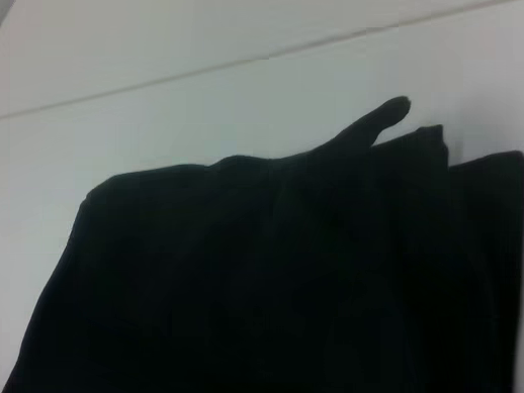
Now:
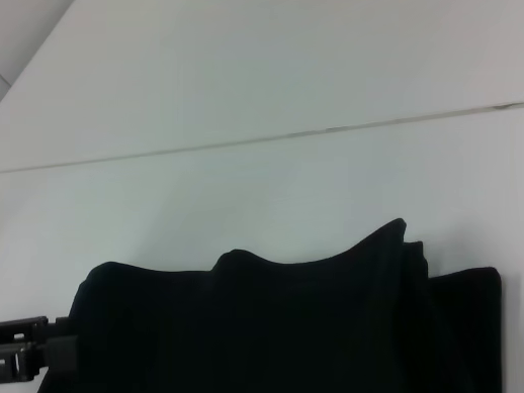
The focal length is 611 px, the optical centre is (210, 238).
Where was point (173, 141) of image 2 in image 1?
[180, 68]
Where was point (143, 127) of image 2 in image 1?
[145, 55]
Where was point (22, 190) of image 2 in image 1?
[21, 136]
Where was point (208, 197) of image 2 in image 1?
[225, 126]
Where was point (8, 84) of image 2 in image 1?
out of view
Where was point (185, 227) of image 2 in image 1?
[201, 162]
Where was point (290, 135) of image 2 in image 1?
[314, 47]
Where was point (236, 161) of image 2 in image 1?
[253, 82]
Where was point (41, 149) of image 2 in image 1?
[37, 89]
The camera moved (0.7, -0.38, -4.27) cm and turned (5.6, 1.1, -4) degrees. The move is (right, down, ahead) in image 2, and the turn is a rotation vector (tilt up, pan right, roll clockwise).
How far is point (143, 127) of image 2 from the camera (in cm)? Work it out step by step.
Same point in image 1: (145, 55)
Lens distortion: small
Without the rotation = (145, 55) rotated by (-5.6, -1.1, 4) degrees = (145, 114)
Disparity in y = 114 − 127 = -13 px
Pixels from centre = 114 − 238 = -124 px
Depth = (focal length × move down − pixels from centre × move ahead) / disparity = (611 × (-0.38) − (-124) × (-4.27)) / (-13) = (-232.18 − 529.48) / (-13) = -761.66 / (-13) = 58.6 cm
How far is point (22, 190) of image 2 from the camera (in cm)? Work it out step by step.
Same point in image 1: (21, 136)
Lens distortion: small
Without the rotation = (21, 136) rotated by (-5.6, -1.1, 4) degrees = (16, 183)
Disparity in y = 183 − 190 = -7 px, too small to triangulate
Estimated depth ≈ 65.8 cm
